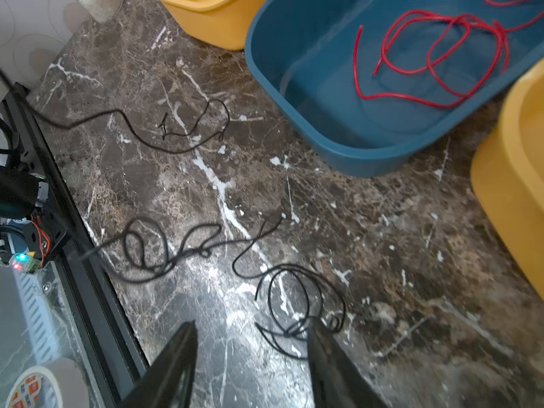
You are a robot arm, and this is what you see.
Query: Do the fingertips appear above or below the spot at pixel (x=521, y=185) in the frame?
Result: The fingertips appear below the spot at pixel (x=521, y=185) in the frame.
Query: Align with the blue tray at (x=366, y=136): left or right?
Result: That's right.
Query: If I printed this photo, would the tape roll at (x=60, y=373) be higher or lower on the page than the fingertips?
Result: The tape roll at (x=60, y=373) is lower in the photo.
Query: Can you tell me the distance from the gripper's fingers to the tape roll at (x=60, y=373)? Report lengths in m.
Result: The fingertips are 0.252m from the tape roll at (x=60, y=373).
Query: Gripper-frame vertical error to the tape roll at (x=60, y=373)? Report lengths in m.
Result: In the end effector's frame, the vertical correction needed to align with the tape roll at (x=60, y=373) is 0.154m down.
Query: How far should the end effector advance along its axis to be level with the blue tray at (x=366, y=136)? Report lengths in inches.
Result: 5.2in along the approach axis.
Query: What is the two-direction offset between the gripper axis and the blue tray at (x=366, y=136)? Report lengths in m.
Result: To center the blue tray at (x=366, y=136) on the tool axis, the gripper moves 0.099m to the right and 0.047m up.
